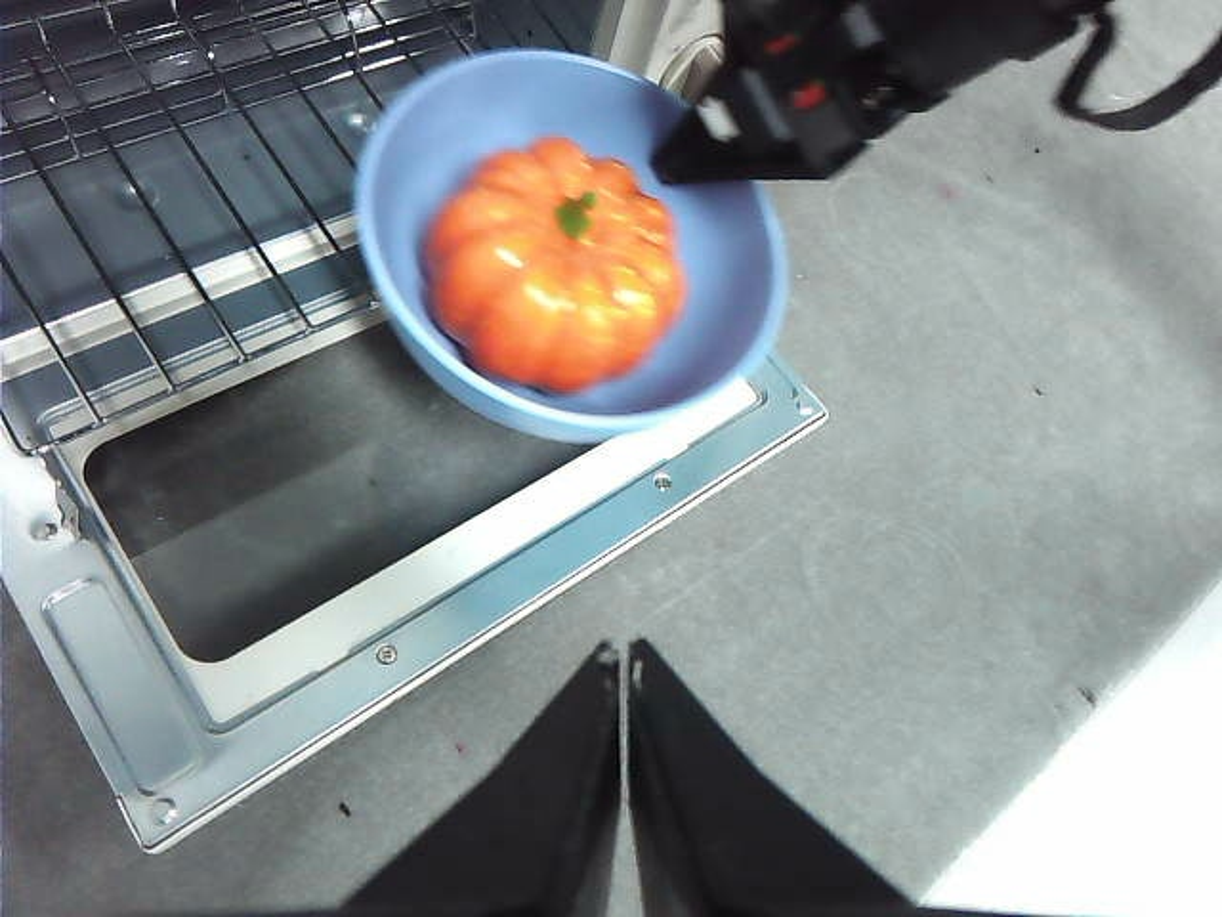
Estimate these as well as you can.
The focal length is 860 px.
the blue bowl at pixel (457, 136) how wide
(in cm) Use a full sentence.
Edge to edge, the blue bowl at pixel (457, 136) spans 13.9 cm.

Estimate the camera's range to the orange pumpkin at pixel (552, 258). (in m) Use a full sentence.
The z-distance from the camera to the orange pumpkin at pixel (552, 258) is 0.285 m.

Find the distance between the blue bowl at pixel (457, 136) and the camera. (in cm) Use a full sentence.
Along the camera's viewing axis, the blue bowl at pixel (457, 136) is 30.8 cm out.

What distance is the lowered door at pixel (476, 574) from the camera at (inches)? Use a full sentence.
The lowered door at pixel (476, 574) sits 12.2 in from the camera.

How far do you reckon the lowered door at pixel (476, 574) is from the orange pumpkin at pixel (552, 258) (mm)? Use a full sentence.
Measured in 3D, the distance from the lowered door at pixel (476, 574) to the orange pumpkin at pixel (552, 258) is 113 mm.

